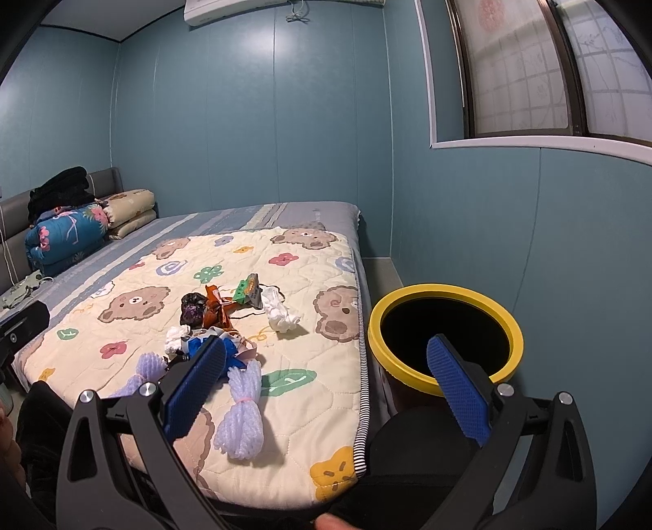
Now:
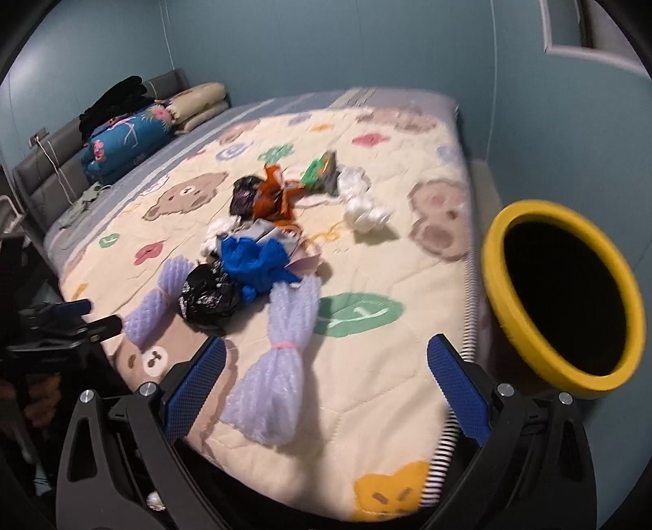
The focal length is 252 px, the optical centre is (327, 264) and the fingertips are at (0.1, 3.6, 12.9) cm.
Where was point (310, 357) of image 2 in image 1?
[261, 409]
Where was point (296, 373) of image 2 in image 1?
[257, 413]
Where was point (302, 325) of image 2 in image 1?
[254, 387]
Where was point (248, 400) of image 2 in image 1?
[230, 430]
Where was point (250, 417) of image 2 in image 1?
[233, 440]
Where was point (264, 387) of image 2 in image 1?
[238, 423]
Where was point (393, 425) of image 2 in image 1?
[323, 435]
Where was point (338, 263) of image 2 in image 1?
[269, 354]
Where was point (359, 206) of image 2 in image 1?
[278, 314]
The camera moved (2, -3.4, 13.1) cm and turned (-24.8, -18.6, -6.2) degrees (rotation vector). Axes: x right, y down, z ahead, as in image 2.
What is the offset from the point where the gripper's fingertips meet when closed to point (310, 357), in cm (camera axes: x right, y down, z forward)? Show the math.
In image 1: (261, 409)
Lens distortion: too large to triangulate
Depth ≈ 20.0 cm
Right of the camera ≈ -1.4 cm
Down from the camera ≈ 7.8 cm
From the fingertips = (right, down, depth) - fingertips = (-1.4, 7.8, 20.0) - (0.1, 3.6, 12.9) = (-1.5, 4.2, 7.1) cm
Is that point where the fingertips would close? no
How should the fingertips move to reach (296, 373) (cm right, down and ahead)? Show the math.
In image 1: (257, 413)
Lens distortion: too large to triangulate
Depth ≈ 15.7 cm
Right of the camera ≈ -2.1 cm
Down from the camera ≈ 7.3 cm
From the fingertips = (right, down, depth) - fingertips = (-2.1, 7.3, 15.7) - (0.1, 3.6, 12.9) = (-2.2, 3.7, 2.8) cm
Is that point where the fingertips would close? no
